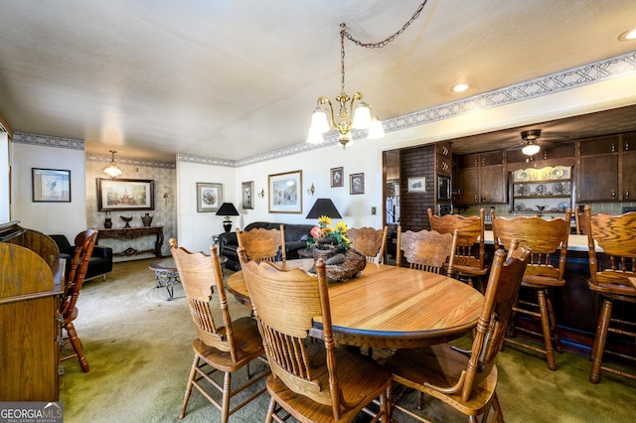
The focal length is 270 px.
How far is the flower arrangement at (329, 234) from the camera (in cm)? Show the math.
Opposite edges: (310, 230), (351, 243)
True size ≈ 27.5 cm
Apparent size = √((351 - 310)² + (243 - 230)²) = 43 px
Depth = focal length × true size / apparent size = 270 × 27.5 / 43 = 172.7 cm
